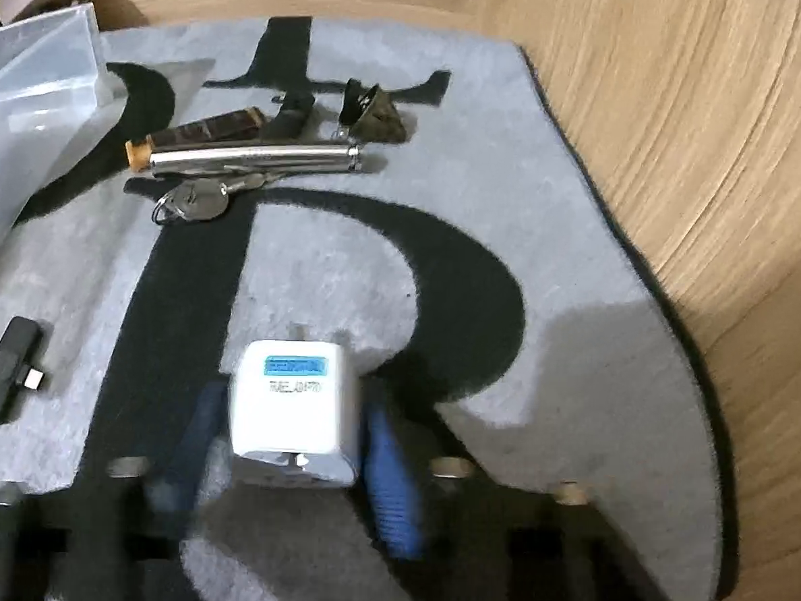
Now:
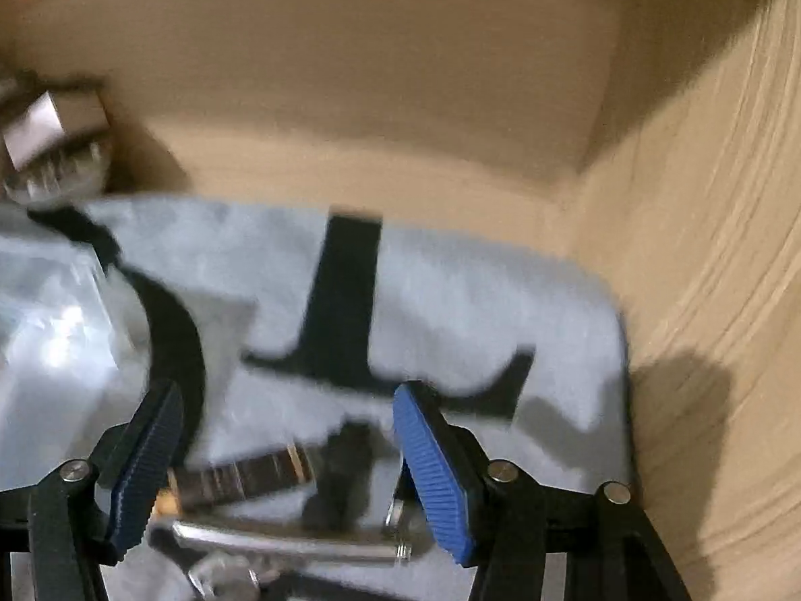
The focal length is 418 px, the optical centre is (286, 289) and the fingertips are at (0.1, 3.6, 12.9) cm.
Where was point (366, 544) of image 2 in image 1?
[320, 146]
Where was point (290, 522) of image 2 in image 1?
[251, 145]
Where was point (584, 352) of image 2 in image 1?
[495, 71]
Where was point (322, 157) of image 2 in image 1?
out of view
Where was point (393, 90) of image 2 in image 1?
out of view
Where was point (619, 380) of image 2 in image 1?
[531, 84]
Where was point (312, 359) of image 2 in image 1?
[261, 77]
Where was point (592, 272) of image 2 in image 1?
[498, 39]
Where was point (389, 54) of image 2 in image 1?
out of view
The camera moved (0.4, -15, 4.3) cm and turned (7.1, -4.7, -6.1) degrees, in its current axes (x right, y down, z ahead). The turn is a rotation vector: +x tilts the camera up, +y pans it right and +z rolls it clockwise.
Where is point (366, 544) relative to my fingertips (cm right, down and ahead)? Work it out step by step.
In image 1: (320, 146)
Lens distortion: too large to triangulate
Depth ~ 15.1 cm
Right of the camera ~ 3.4 cm
Down from the camera ~ 10.8 cm
From the fingertips = (right, down, depth) - fingertips = (3.4, 10.8, 15.1) - (0.1, 3.6, 12.9) = (3.3, 7.2, 2.2) cm
Between the fingers? no
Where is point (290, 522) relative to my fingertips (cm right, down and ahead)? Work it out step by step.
In image 1: (251, 145)
Lens distortion: too large to triangulate
Depth ~ 16.9 cm
Right of the camera ~ 0.2 cm
Down from the camera ~ 10.6 cm
From the fingertips = (right, down, depth) - fingertips = (0.2, 10.6, 16.9) - (0.1, 3.6, 12.9) = (0.1, 7.0, 4.0) cm
Between the fingers? no
